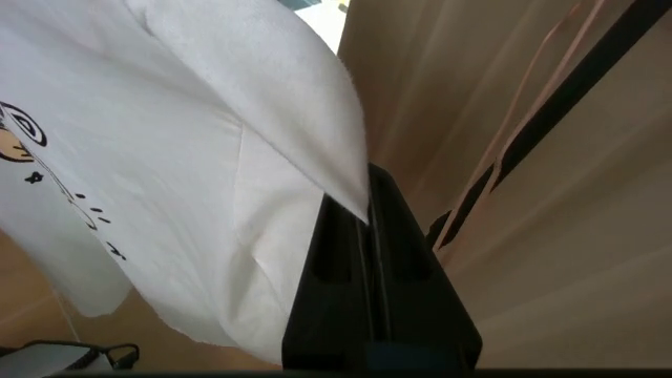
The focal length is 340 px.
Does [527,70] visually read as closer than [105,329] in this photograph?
Yes

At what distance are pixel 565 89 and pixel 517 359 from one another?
746 millimetres

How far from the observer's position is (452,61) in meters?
0.562

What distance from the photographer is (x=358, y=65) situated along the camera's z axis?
718 mm

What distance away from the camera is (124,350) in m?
0.812

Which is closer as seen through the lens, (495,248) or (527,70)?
(527,70)

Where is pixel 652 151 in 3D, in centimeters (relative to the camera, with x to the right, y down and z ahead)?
(38.7, -4.6, 40.7)

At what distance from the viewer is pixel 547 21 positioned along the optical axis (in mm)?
434

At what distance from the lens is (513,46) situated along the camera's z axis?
481mm

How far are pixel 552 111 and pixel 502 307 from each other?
0.565 m

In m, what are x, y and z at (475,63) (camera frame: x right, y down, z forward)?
(0.226, -0.201, 0.540)

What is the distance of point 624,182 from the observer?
44.5cm

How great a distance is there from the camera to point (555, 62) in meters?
0.441

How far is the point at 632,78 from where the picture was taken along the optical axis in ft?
1.273

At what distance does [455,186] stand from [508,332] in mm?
372

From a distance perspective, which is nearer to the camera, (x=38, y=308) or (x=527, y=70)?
(x=527, y=70)

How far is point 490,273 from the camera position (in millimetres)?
723

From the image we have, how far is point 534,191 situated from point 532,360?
0.440 meters

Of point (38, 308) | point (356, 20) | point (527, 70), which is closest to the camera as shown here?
point (527, 70)

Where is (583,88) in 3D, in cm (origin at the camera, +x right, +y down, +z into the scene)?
(20.2, -8.1, 27.2)

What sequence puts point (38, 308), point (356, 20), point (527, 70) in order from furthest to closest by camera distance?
point (38, 308) > point (356, 20) > point (527, 70)

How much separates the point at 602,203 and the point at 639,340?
248 mm

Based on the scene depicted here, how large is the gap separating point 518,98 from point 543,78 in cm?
4.8
